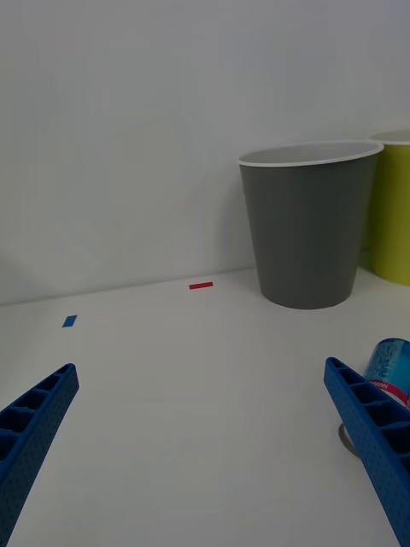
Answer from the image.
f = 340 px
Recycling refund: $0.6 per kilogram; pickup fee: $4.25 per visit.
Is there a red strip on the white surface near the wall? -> Yes, there is.
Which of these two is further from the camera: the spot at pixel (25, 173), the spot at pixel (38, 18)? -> spot at pixel (25, 173)
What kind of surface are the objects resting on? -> A plain white surface
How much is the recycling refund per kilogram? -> $0.6 per kilogram
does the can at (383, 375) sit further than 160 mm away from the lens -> Yes
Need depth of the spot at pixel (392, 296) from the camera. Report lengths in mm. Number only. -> 537
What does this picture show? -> Two blue gripper fingers reach over a white surface with a gray bin, a yellow-green bin, a blue and red can, and small red and blue markings.
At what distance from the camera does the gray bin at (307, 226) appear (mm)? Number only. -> 459
